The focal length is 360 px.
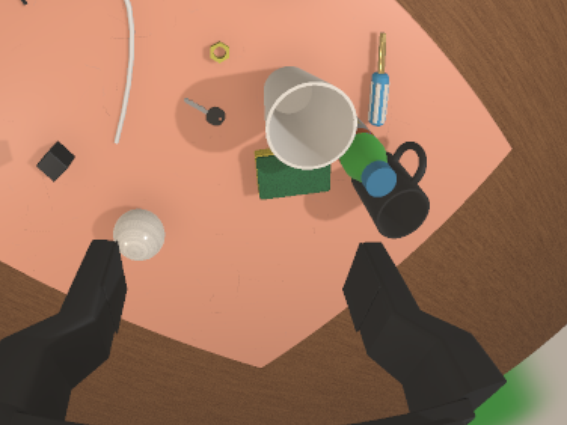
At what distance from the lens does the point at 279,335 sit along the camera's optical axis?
2.174 ft

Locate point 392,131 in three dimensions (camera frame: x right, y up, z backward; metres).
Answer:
(0.142, 0.099, -0.440)

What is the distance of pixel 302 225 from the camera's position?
1.657ft

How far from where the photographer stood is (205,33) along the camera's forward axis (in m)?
0.332

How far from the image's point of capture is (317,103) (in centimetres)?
37.7

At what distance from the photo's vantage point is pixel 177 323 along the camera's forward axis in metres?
0.599

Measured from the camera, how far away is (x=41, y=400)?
5.8 centimetres

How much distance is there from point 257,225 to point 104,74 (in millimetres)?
277

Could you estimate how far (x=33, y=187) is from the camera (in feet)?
1.296

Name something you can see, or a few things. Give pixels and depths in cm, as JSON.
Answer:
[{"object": "key", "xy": [208, 113], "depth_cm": 38.3}, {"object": "bottle", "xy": [368, 163], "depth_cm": 31.8}, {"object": "screwdriver", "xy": [379, 88], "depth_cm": 38.0}, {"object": "cup", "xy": [306, 119], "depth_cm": 38.2}, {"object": "nut", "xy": [223, 58], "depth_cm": 34.2}, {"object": "sponge", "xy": [287, 177], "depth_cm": 42.4}]

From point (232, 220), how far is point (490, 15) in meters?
1.328

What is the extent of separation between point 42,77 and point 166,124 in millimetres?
157

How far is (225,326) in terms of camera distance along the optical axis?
0.621 metres

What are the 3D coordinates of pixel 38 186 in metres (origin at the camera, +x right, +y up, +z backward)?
(-0.321, 0.032, -0.395)

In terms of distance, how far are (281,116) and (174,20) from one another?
15.5cm
